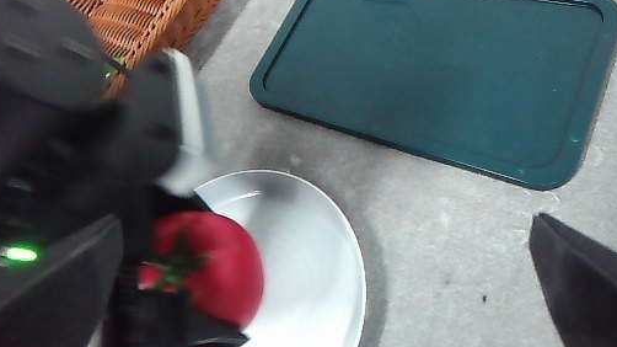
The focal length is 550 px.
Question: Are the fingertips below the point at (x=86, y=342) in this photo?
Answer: No.

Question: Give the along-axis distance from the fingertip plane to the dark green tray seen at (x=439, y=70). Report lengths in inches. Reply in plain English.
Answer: Along where the gripper points, the separation between its tips and the dark green tray seen at (x=439, y=70) is 12.0 inches.

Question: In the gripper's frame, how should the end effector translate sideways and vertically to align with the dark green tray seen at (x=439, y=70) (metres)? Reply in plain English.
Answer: Aligning the claw with the dark green tray seen at (x=439, y=70) in the end effector's frame takes 0.088 metres right and 0.063 metres down.

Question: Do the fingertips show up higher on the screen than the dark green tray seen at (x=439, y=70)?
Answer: No.

